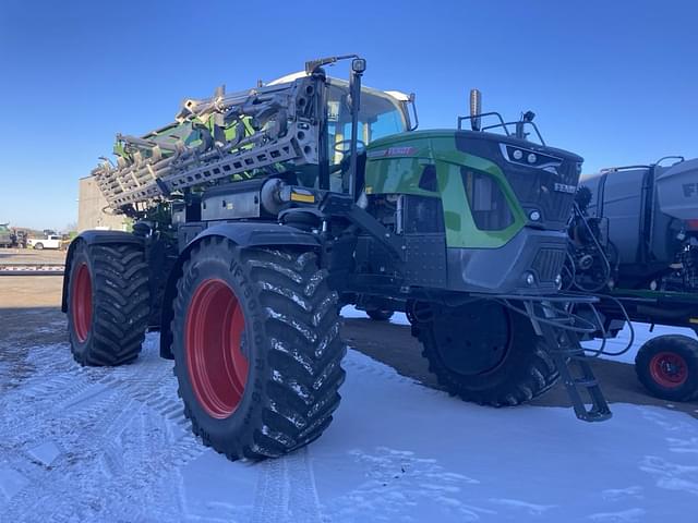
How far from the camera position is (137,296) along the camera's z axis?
19.4ft

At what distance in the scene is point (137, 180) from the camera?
22.9 ft

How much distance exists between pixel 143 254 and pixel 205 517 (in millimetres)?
4138

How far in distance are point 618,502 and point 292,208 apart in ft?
9.44

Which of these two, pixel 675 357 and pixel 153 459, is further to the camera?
pixel 675 357

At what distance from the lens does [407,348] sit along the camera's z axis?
7910 millimetres

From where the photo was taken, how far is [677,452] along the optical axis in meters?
3.94

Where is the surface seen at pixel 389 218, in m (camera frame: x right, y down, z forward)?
(0.33, -0.35, 4.47)

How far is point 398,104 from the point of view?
5.42 metres

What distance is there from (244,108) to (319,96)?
808mm

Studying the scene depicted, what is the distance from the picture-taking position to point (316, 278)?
11.4ft

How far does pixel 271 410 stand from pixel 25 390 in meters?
2.99

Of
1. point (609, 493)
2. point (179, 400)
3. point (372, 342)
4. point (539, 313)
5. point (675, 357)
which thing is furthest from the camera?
point (372, 342)

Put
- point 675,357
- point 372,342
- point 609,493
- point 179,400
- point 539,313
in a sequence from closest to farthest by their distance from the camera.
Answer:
point 609,493
point 539,313
point 179,400
point 675,357
point 372,342

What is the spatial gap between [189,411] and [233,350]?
0.61 m

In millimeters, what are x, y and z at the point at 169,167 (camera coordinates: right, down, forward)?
(-1971, -1036, 6082)

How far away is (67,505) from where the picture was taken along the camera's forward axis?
9.40 feet

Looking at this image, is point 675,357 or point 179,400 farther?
point 675,357

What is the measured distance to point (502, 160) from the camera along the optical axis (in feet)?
12.7

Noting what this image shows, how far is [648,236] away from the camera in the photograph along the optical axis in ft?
21.2

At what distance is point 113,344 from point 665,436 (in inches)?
204

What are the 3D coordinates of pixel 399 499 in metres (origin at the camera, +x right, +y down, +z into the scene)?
(0.28, 1.30, 3.03)

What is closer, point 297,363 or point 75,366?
point 297,363
